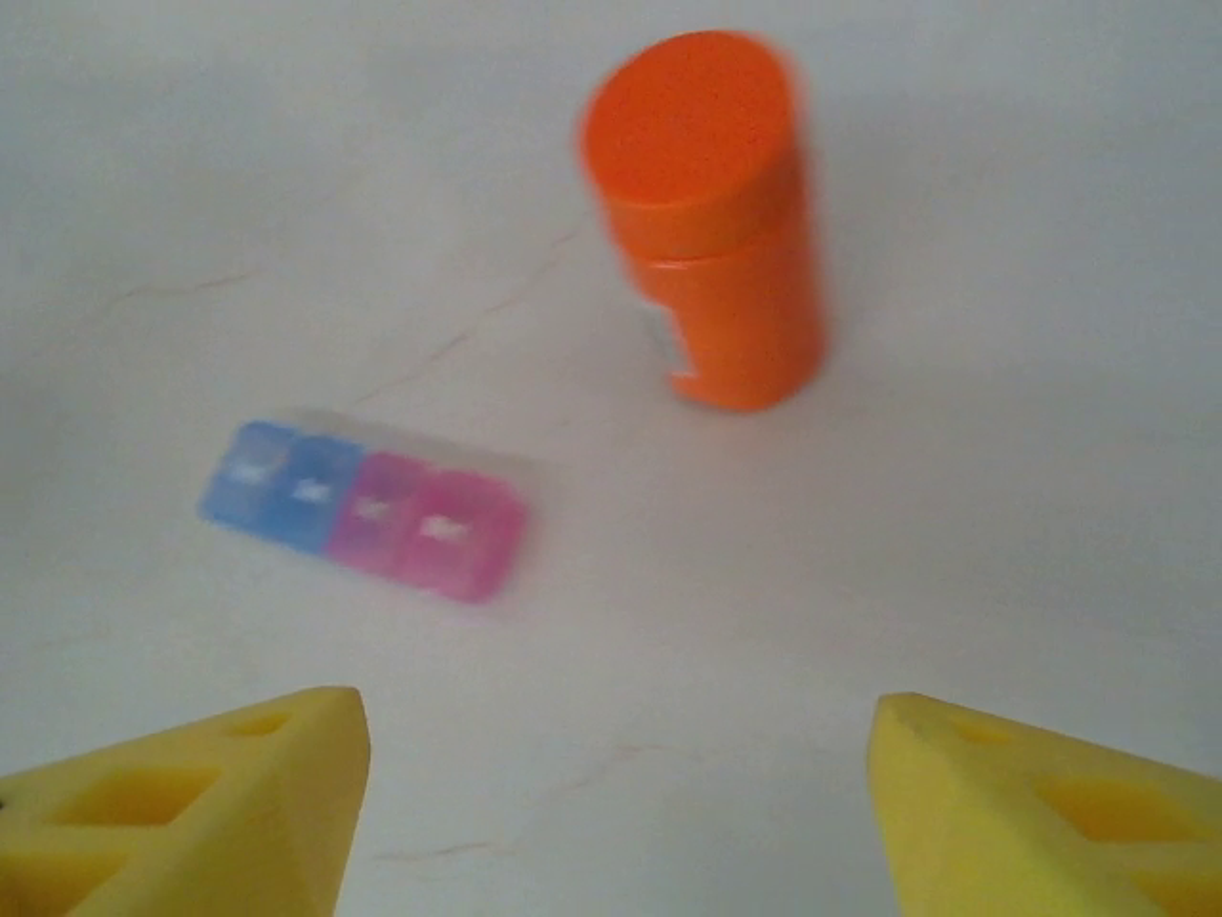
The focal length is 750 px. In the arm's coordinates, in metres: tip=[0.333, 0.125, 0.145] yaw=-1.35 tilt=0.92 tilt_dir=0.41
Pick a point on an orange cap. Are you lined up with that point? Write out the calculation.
Orange cap: at (690, 132)
Where the gripper would land if lowered straight down: (727, 769)
Gap right in the image: about 0.011 m (measured parallel to the ground, though from here the point appears left of the landing spot)
Gap up in the image: about 0.123 m
Image right, in the arm's axes = (cos(yaw), sin(yaw)) = (cos(-1.35), sin(-1.35)) = (0.219, -0.976)
Image up, in the arm's axes = (-sin(yaw), cos(yaw)) = (0.976, 0.219)
Move = gap right * image right + gap up * image up = 0.011 * (0.219, -0.976) + 0.123 * (0.976, 0.219) = (0.122, 0.016) m
New position = tip + move = (0.333, 0.125) + (0.122, 0.016) = (0.455, 0.141) m
Length of the move = sqrt(0.122^2 + 0.016^2) = 0.123 m
Lined up (within 0.02 m)? 0.123 >= 0.02, so no
